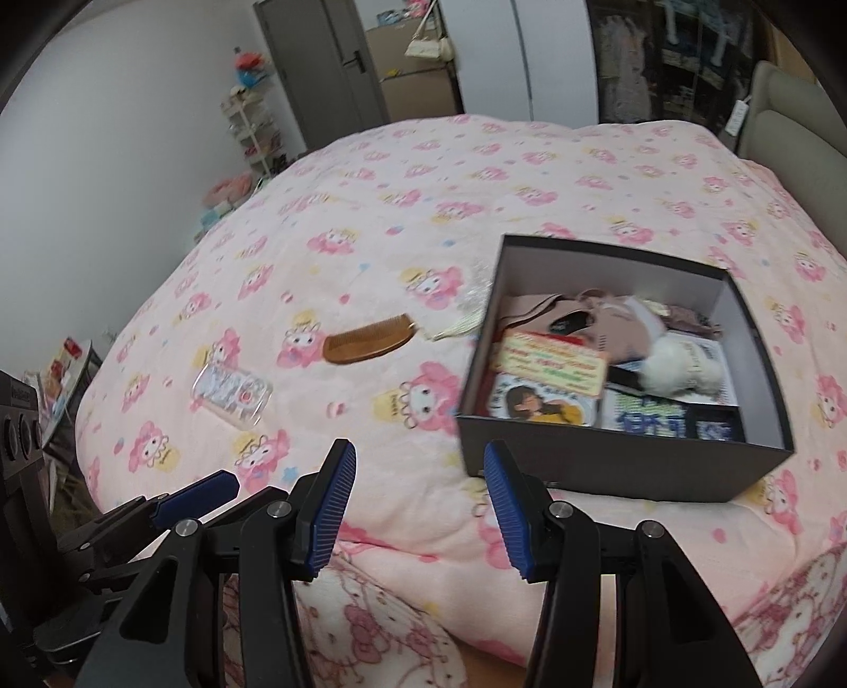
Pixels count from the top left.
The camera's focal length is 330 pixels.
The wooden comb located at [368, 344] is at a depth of 0.40 meters.
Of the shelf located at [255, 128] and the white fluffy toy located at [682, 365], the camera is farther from the shelf.
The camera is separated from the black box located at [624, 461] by 0.19 meters.
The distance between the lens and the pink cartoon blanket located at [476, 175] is 0.66 meters.
